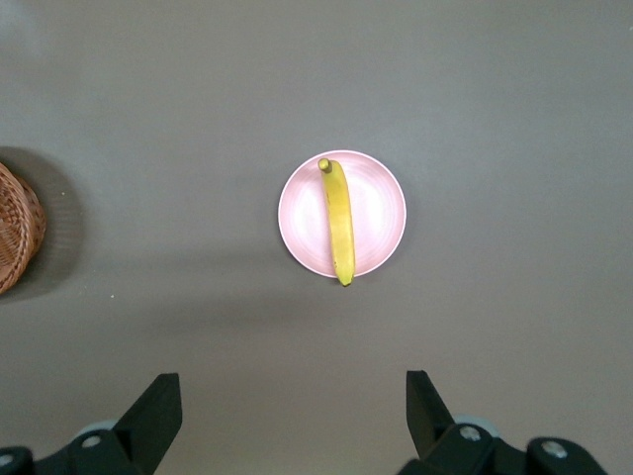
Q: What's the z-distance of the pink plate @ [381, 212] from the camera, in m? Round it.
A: 0.60
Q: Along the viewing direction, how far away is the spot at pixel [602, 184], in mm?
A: 596
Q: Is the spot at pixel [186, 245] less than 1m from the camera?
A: yes
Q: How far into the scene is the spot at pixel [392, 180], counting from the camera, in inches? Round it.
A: 23
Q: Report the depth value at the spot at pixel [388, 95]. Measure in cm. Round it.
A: 59
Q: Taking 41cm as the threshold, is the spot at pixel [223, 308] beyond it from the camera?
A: yes
